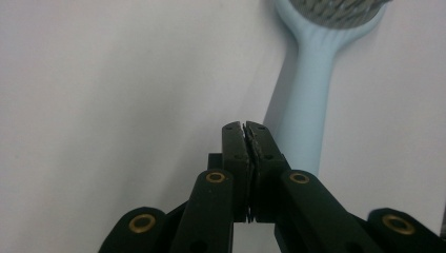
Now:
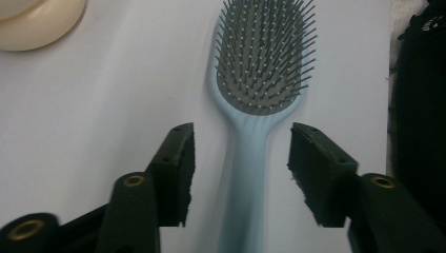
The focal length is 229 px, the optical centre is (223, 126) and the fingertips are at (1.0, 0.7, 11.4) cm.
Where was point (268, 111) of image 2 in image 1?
[342, 24]
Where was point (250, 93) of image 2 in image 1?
[324, 1]
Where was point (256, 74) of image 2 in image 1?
out of view
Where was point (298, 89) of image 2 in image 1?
[381, 1]
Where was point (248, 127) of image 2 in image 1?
[315, 40]
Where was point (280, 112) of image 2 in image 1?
[355, 28]
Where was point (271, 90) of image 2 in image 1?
[349, 0]
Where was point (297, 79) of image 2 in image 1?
out of view
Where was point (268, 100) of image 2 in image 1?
[344, 12]
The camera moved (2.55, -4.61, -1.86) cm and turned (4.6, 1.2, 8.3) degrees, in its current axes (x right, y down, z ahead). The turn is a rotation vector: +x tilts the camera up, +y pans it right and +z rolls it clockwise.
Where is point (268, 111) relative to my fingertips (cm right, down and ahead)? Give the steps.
In image 1: (342, 24)
Lens distortion: small
Corrected for the turn = (342, 24) rotated by (-4.6, -1.2, -8.3) degrees = (318, 31)
Shift in y = 31 − 111 = -80 px
Pixels from centre = 31 − 126 = -95 px
Depth = (focal length × move down − pixels from centre × move ahead) ÷ shift = (229 × (-4.61) − (-95) × (-1.86)) ÷ (-80) = (-1055.69 − 176.7) ÷ (-80) = -1232.39 ÷ (-80) = 15.4 cm
Right of the camera = (x − centre x) × depth ÷ focal length = (268 − 223) × 15.4 ÷ 229 = 3.0 cm
Down from the camera = (y − centre y) × depth ÷ focal length = (111 − 126) × 15.4 ÷ 229 = -1.0 cm
Offset = (right, down, depth) − fingertips = (3.0, -1.0, 15.4) − (1.0, 0.7, 11.4) = (2.0, -1.7, 4.0) cm
Would closing now pinch that exact spot? no
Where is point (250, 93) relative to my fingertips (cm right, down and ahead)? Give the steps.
In image 1: (324, 1)
Lens distortion: small
Corrected for the turn = (324, 1) rotated by (-4.6, -1.2, -8.3) degrees = (298, 13)
Shift in y = 13 − 93 = -80 px
Pixels from centre = 13 − 126 = -113 px
Depth = (focal length × move down − pixels from centre × move ahead) ÷ shift = (229 × (-4.61) − (-113) × (-1.86)) ÷ (-80) = (-1055.69 − 210.18) ÷ (-80) = -1265.87 ÷ (-80) = 15.8 cm
Right of the camera = (x − centre x) × depth ÷ focal length = (250 − 223) × 15.8 ÷ 229 = 1.9 cm
Down from the camera = (y − centre y) × depth ÷ focal length = (93 − 126) × 15.8 ÷ 229 = -2.3 cm
Offset = (right, down, depth) − fingertips = (1.9, -2.3, 15.8) − (1.0, 0.7, 11.4) = (0.9, -3.0, 4.4) cm
Would closing now pinch that exact spot? no
